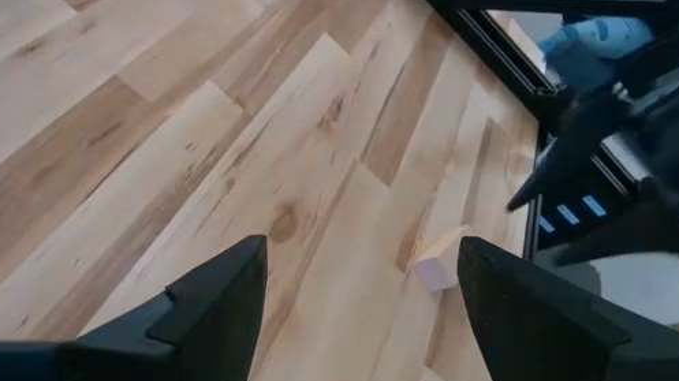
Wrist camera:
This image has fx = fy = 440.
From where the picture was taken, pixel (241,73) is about 0.35 metres away.
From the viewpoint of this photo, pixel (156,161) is 0.28 metres away.
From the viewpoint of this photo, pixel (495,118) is 0.57 metres away.
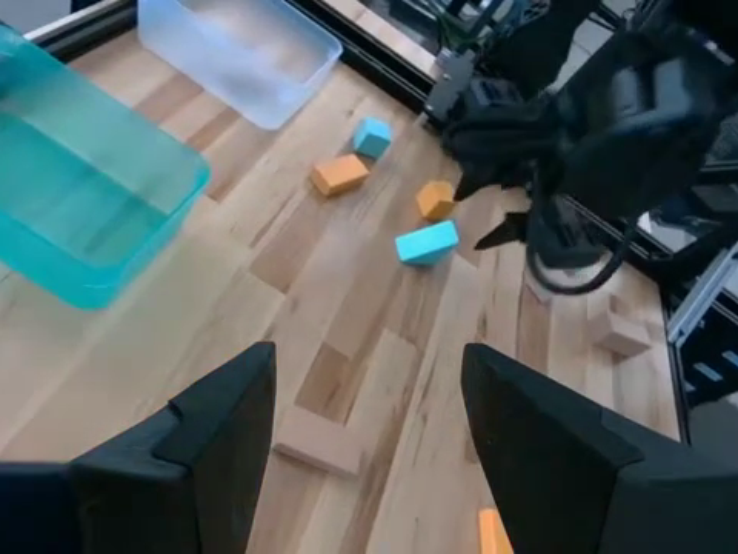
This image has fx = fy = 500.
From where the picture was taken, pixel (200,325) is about 0.35 metres away.
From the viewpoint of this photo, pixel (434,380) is 0.43 metres away.
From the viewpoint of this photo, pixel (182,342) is 0.34 metres away.
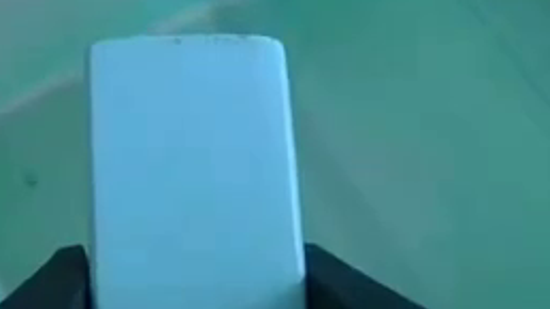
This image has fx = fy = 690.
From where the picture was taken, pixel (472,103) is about 0.19 metres away.
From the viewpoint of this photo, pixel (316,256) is 0.10 metres away.
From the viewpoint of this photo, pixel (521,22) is 0.19 metres away.
